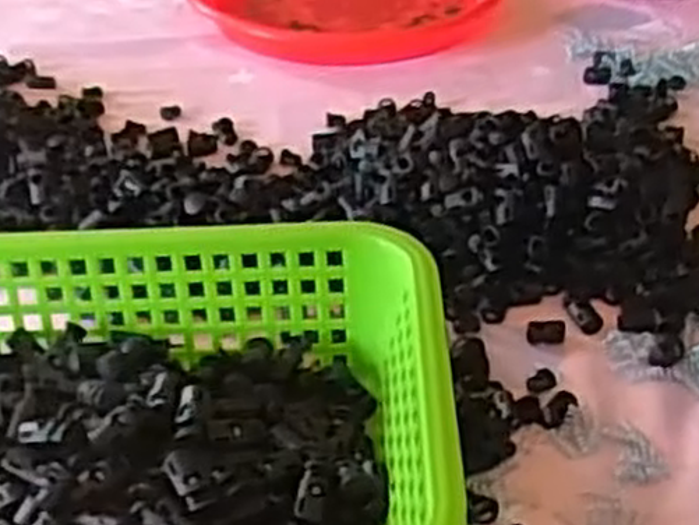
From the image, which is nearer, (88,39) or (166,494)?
(166,494)

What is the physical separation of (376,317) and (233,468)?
10.9 centimetres

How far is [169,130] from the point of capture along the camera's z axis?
2.393 ft

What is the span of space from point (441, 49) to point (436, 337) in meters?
0.47

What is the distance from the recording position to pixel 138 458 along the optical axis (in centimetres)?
42.9

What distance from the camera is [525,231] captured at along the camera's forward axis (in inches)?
23.13

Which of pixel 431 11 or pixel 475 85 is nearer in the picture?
pixel 475 85

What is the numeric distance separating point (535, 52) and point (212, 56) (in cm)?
24.8

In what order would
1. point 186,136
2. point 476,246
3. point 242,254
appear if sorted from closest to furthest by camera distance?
point 242,254, point 476,246, point 186,136

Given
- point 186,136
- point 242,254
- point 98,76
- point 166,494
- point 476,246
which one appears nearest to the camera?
point 166,494

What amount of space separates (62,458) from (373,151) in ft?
0.98

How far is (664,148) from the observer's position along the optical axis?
672 mm

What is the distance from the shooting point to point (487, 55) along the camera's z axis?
0.83 meters

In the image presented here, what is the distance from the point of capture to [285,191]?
638 mm

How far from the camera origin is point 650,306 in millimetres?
561

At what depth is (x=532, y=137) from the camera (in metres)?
0.62

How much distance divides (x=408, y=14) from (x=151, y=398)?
0.53 m

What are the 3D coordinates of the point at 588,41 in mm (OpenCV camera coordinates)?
(188, -172, 840)

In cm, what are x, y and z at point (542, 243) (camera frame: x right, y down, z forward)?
(10.7, -1.0, 58.3)

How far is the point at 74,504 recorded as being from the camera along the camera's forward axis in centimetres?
40.9

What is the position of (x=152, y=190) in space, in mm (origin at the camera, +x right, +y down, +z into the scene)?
(-112, -40, 623)

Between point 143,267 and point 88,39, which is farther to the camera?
point 88,39

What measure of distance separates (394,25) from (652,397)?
17.70 inches
